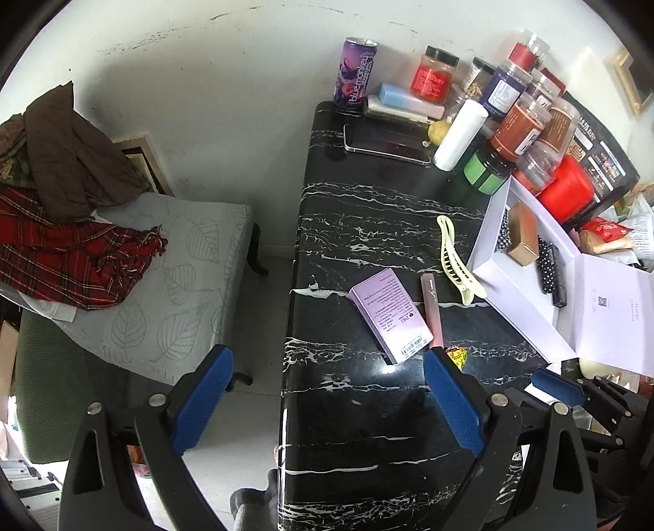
Is the purple drink can at column 354, row 74 more remote from the camera than point column 171, row 369?
Answer:
No.
Relative to the camera, is point column 294, row 475 nearer than point column 520, row 173?
Answer:
Yes.
distance from camera to point column 363, row 170? Roughly is fine.
Answer:
33 cm.
Looking from the camera, how much further away is point column 245, row 478 than point column 184, row 100? Roughly is fine.
Answer:
34 cm.
So how far is the purple drink can at column 354, row 74 from point column 184, row 100? Roughly is fine.
Answer:
37 cm.
I want to know how far point column 279, row 320 is from the camera. Roughly is fine.
Answer:
98 cm.
Between point column 520, row 173 and point column 171, row 369, what's the distance? Roughly is fine.
Answer:
78 cm.
